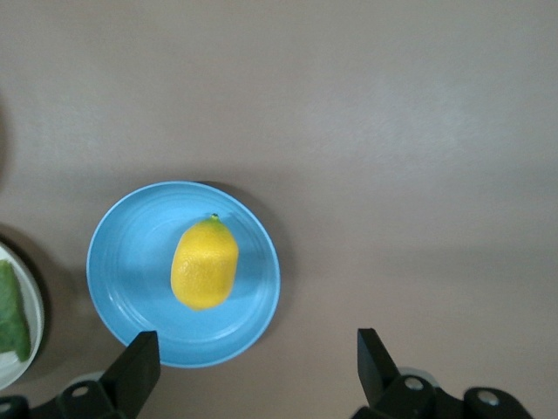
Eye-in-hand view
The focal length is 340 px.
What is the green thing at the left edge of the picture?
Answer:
It is a long green item, like a vegetable, lying on a white dish.
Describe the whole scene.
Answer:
A blue plate holding a yellow lemon sits on a plain greyish-beige surface. Part of a white dish with a green item on it shows at the left edge. Two black gripper fingers reach in from the bottom, and the right side of the surface is mostly empty.
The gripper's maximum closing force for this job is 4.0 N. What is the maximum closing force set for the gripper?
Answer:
4.0 N
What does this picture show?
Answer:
It shows a robot gripper's view of a lemon on a blue plate, with part of a white dish holding something green to the left.
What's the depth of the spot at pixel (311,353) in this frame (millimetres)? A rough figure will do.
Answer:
Approximately 375 mm
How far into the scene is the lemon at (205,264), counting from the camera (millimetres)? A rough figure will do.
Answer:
Approximately 299 mm
